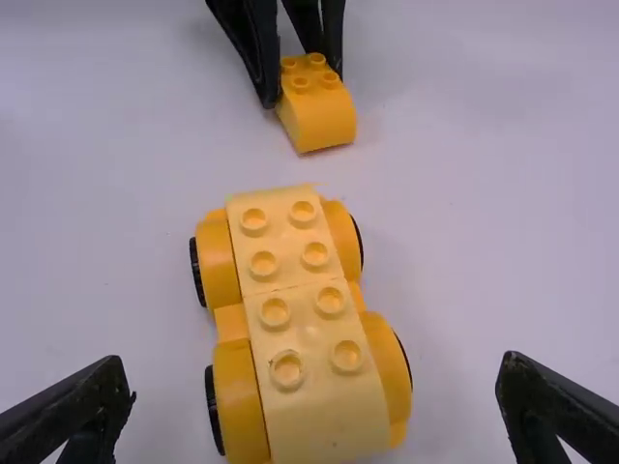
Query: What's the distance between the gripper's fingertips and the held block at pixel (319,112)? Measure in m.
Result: 0.132
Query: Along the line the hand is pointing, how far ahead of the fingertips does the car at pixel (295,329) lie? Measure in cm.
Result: 1.4
